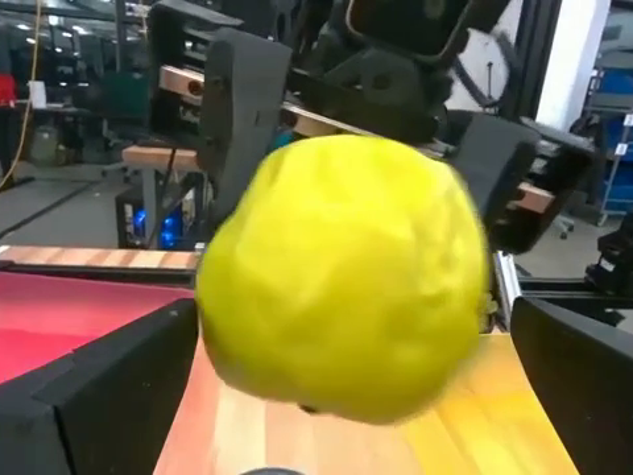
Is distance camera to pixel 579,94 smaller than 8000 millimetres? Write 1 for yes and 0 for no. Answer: 1
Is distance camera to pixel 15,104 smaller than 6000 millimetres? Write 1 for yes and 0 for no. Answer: 1
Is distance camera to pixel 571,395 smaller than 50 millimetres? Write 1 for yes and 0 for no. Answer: 0
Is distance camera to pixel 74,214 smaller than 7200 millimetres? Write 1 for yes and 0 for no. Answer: 1
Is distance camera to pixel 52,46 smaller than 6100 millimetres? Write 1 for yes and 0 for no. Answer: 1
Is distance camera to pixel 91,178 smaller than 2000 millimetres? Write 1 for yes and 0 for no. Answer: 0
